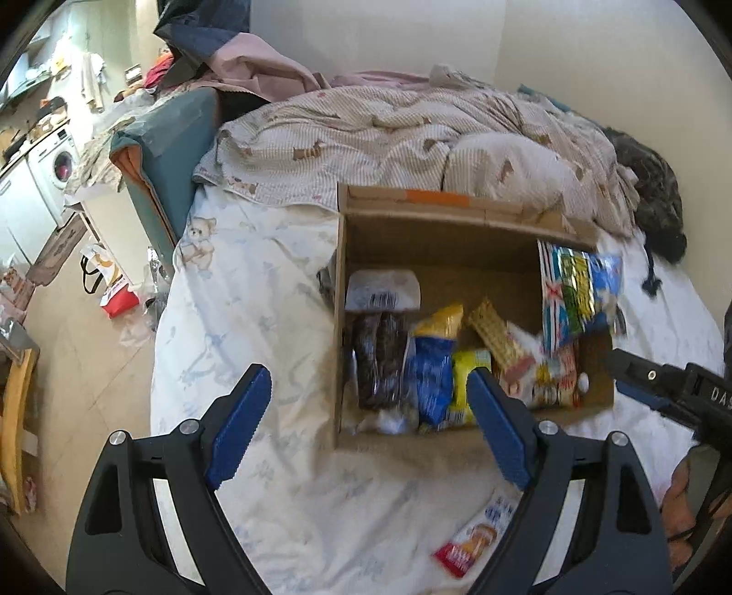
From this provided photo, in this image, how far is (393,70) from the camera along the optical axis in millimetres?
1189

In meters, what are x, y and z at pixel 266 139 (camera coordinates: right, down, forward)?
(-0.230, -0.347, 0.539)

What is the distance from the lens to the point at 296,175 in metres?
0.532

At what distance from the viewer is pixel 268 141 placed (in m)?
0.537

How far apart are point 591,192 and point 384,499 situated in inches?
26.81

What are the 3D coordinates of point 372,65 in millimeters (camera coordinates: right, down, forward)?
(26, -1233, 1159)

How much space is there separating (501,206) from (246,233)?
42.0cm

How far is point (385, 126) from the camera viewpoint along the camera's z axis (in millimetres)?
555

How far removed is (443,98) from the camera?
1.893 ft

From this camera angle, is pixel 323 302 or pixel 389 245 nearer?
pixel 389 245

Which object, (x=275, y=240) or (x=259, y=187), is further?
(x=259, y=187)

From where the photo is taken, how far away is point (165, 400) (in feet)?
0.836

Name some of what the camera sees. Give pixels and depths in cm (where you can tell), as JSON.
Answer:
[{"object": "cardboard box", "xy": [439, 229], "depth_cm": 24.2}, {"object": "checked duvet", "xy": [389, 133], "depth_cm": 55.8}, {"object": "blue packet", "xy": [433, 371], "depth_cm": 23.4}, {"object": "wafer pack", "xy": [497, 332], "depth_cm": 26.8}, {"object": "bed sheet", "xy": [256, 293], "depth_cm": 35.9}, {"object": "yellow packet", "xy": [467, 366]}]

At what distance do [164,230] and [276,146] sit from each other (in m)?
0.298

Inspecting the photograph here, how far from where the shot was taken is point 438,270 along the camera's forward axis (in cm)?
32.4

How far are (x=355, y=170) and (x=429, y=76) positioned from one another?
3.637ft

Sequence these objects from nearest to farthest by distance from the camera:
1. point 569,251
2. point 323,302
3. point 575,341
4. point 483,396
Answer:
point 483,396
point 569,251
point 575,341
point 323,302

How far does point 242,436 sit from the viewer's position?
0.256 feet
